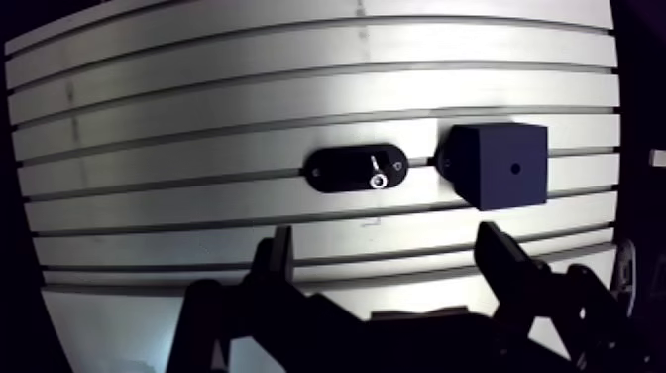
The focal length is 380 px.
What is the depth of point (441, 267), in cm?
40.9
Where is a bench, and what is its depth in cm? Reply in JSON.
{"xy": [198, 119], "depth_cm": 38.2}
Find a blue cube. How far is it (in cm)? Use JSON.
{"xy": [504, 164], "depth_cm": 31.2}
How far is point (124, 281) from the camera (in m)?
0.426
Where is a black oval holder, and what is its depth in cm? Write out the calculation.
Position in the image: (342, 171)
Edges: (352, 145), (356, 190)
Apparent span = √((356 - 352)² + (190 - 145)²) = 45 px
Physical span ≈ 4.4 cm
Depth = focal length · physical span / apparent span = 380 · 4.4 / 45 = 37.2 cm
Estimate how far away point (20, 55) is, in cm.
36.9
